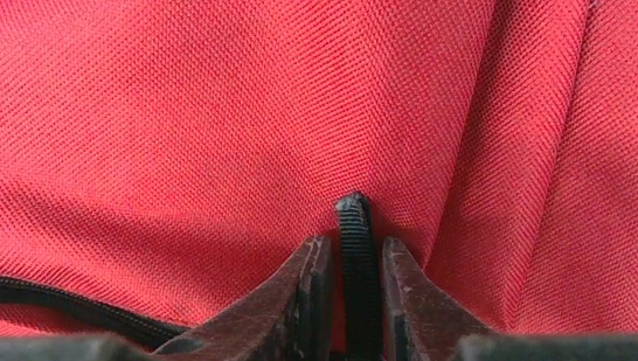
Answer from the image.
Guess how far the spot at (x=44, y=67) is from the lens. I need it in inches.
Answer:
5.0 in
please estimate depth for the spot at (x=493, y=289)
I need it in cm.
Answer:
13.4 cm
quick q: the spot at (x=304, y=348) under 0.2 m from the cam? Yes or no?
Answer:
yes
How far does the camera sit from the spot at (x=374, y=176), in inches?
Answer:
5.0 in
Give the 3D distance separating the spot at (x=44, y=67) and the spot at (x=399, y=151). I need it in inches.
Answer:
3.4 in
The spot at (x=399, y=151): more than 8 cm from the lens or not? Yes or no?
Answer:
yes
